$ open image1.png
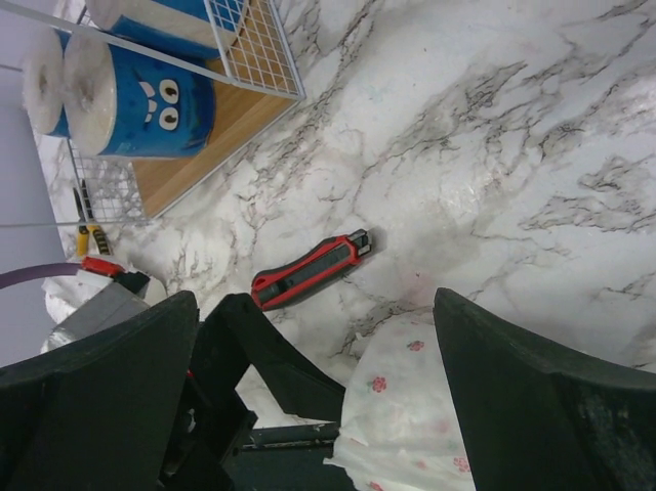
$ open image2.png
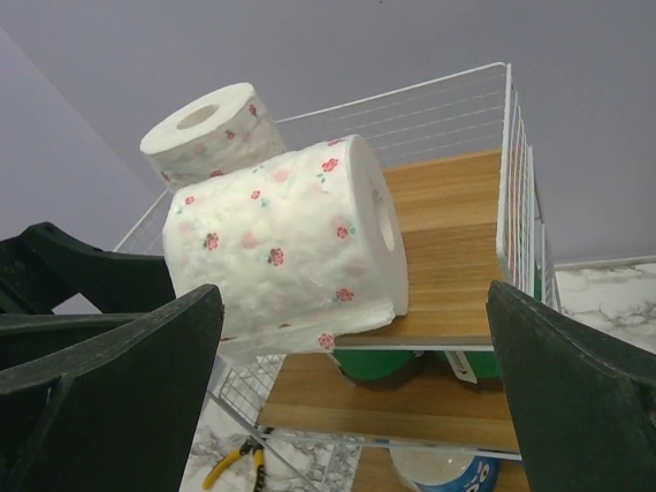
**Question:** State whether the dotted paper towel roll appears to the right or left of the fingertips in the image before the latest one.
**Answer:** left

